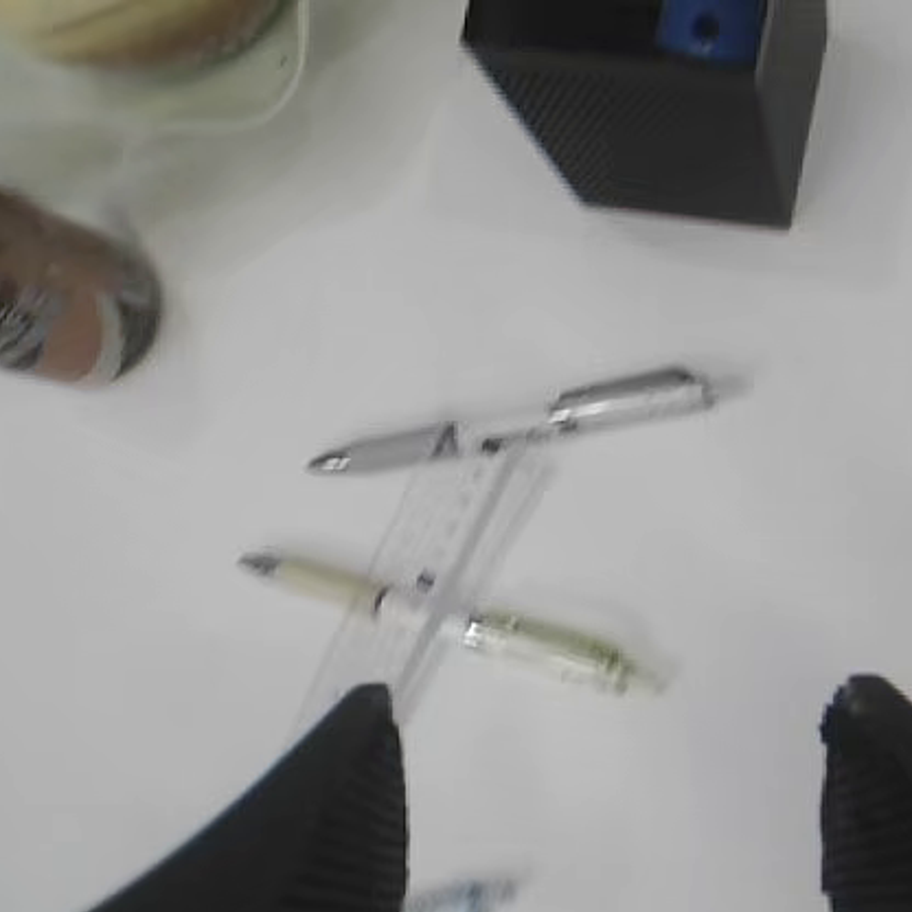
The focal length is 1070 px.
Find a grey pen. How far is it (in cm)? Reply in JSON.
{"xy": [669, 393], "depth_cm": 34.4}
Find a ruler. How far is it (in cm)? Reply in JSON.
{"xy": [461, 514], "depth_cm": 35.8}
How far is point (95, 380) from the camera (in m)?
0.380
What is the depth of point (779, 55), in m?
0.256
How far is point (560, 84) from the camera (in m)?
0.263
